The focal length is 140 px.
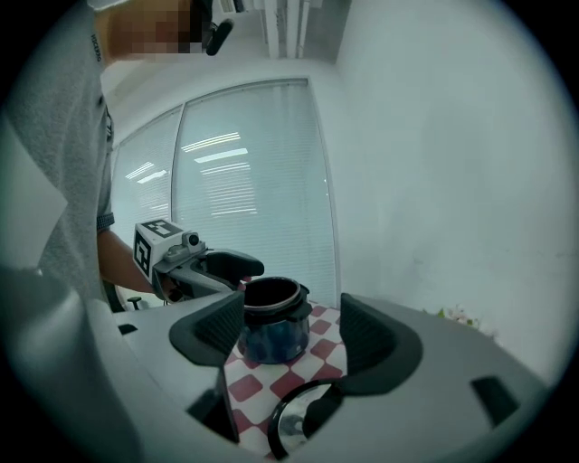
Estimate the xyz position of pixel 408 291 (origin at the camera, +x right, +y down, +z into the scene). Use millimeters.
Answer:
(571, 302, 506)

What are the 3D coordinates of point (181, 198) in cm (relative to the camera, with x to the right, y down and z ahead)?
(-74.4, -21.1, 78.4)

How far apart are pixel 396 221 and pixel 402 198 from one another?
118 millimetres

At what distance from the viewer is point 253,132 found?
77.6 cm

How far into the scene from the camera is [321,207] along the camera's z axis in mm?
776

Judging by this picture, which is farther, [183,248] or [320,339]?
[320,339]

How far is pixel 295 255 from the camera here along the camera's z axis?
30.78 inches

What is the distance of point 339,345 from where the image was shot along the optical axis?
362 mm

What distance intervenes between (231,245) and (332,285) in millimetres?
660

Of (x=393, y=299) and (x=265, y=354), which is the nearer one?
(x=265, y=354)

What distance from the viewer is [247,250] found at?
784 millimetres

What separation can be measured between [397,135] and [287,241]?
0.790 metres

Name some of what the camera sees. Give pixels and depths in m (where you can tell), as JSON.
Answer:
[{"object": "pot", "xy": [270, 318], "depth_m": 0.297}, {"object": "lid", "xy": [291, 423]}]

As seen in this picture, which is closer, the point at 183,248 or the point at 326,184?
the point at 183,248

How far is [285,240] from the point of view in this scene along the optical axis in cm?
78.1

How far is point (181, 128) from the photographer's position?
0.780 meters

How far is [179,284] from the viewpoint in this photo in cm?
13.2

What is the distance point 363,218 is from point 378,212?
9.8 cm
